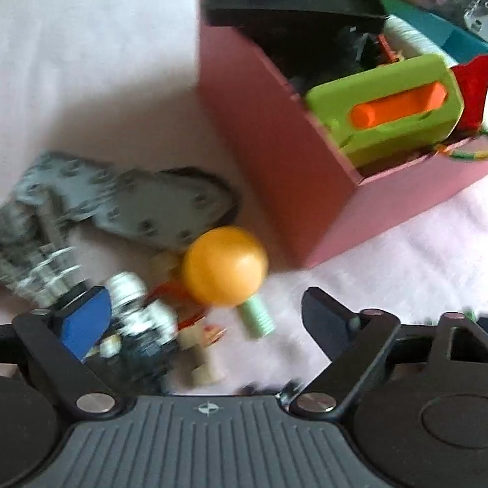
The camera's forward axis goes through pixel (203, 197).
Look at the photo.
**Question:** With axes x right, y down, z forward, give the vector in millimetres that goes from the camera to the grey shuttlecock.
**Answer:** -96, 25, 179

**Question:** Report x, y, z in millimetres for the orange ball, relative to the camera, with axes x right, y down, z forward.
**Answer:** 7, 32, 169

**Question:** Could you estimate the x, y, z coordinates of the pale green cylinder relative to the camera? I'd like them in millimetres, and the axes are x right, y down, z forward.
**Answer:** 25, 62, 194

